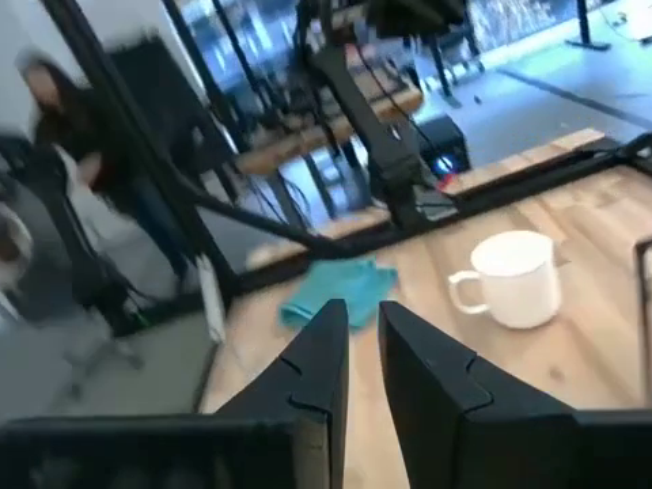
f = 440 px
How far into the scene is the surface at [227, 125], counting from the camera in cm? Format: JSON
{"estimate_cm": 217.5}
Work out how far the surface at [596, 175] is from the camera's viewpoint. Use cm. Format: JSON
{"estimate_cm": 72.7}
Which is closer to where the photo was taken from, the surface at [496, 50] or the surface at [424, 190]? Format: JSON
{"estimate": "surface at [424, 190]"}
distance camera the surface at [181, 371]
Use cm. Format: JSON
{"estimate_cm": 72.2}
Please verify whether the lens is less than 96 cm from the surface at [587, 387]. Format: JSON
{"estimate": true}
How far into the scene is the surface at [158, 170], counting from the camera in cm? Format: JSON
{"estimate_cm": 74.4}
